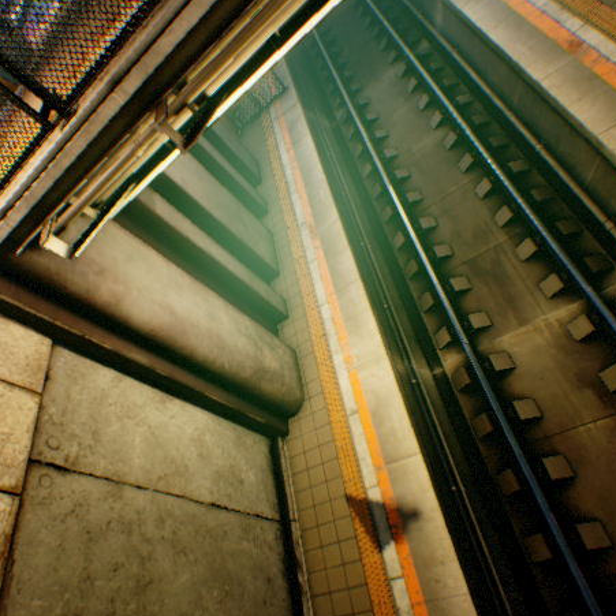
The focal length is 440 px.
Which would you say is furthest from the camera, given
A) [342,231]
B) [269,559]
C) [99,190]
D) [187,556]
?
[342,231]

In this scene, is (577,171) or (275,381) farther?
(577,171)

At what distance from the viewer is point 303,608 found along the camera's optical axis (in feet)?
21.4

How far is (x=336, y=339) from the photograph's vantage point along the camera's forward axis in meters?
9.12

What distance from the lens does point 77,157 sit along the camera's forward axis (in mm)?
4011

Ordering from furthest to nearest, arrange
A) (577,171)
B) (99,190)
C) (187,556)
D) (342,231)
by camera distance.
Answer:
(342,231), (577,171), (187,556), (99,190)

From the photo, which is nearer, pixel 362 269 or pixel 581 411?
pixel 581 411

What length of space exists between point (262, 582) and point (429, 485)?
297cm

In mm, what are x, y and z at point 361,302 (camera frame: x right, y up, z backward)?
(1047, 64, -9255)

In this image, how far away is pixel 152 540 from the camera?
16.5 feet

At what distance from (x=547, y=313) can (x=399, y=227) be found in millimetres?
4214

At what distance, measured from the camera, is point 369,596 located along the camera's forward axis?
6.28m

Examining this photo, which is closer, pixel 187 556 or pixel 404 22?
pixel 187 556

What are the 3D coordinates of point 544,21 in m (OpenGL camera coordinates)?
(4.72, 5.75, -10.24)

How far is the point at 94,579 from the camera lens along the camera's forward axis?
4.18 metres

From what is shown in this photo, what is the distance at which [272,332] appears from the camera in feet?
32.6

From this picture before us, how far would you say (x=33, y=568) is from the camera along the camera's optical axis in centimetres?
374

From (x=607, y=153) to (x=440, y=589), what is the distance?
738cm

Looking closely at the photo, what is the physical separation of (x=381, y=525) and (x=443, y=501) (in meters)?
1.02

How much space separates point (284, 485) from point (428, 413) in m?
2.97

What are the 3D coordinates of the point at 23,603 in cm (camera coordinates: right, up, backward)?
(-264, -274, -352)

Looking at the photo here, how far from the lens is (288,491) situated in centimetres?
783

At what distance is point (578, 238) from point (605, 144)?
158cm
